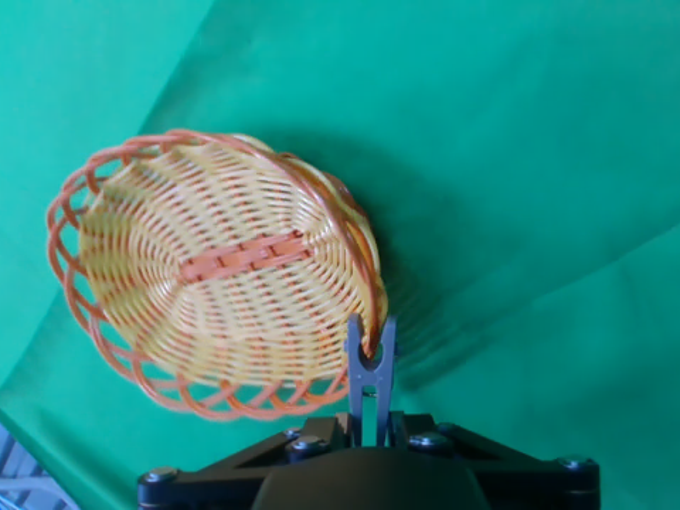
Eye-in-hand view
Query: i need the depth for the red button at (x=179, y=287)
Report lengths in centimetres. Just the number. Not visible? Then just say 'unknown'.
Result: unknown
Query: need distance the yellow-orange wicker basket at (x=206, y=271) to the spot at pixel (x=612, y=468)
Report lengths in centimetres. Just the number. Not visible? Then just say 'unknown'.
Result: 20.8
